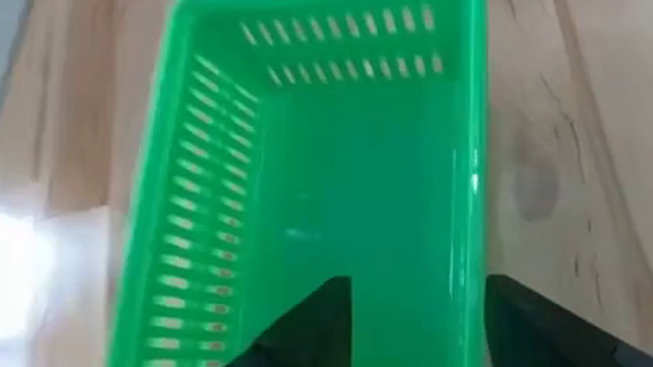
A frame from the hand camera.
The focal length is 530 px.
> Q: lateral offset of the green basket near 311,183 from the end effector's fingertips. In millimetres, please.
Estimate: 40 millimetres to the left.
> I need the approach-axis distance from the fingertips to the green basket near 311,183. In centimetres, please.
Still 12.5 centimetres.
